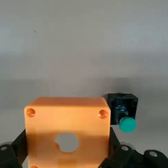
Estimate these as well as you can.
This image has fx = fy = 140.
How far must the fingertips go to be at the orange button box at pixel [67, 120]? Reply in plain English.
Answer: The orange button box at pixel [67, 120] is located 4.2 centimetres from the end effector's fingertips.
